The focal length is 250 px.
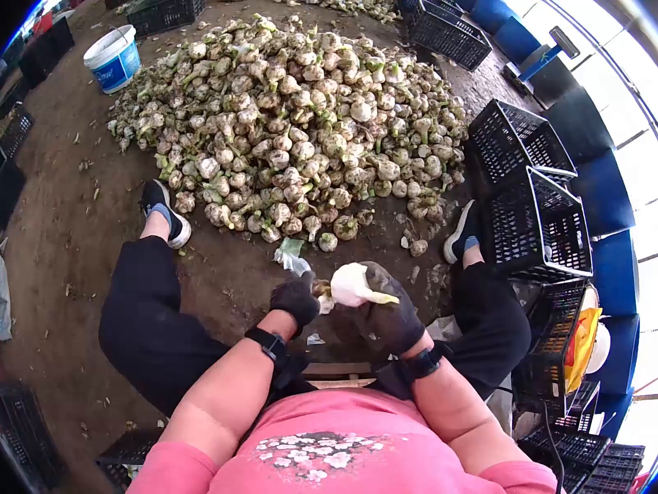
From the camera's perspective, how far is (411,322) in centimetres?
32.0

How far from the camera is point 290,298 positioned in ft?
1.285

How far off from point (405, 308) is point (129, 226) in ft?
2.458

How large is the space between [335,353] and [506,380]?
0.534 metres

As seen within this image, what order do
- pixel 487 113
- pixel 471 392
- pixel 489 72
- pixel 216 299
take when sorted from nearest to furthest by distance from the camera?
pixel 471 392
pixel 216 299
pixel 487 113
pixel 489 72

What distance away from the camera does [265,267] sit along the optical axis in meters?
0.640

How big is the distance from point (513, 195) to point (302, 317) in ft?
2.356

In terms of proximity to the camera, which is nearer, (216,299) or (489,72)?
(216,299)

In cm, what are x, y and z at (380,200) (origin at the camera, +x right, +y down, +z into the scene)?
(15.6, -13.9, 74.5)

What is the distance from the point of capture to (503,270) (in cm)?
58.4

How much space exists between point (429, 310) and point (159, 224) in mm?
787

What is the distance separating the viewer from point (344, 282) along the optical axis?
1.090ft

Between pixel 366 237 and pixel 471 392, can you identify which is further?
pixel 366 237

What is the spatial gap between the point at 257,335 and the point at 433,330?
527 millimetres

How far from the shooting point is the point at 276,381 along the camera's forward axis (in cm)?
33.1

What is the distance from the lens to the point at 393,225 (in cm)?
73.7

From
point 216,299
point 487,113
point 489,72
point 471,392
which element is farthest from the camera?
point 489,72

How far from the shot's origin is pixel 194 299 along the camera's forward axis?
582 millimetres

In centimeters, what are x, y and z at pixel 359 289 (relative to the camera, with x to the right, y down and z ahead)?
(3.9, 5.5, 32.0)

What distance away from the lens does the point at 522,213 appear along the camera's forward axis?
22.46 inches

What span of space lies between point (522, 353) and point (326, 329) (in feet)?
1.605

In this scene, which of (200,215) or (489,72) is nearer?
(200,215)

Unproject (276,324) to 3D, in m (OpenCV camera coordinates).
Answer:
(-0.078, 0.114, 0.356)
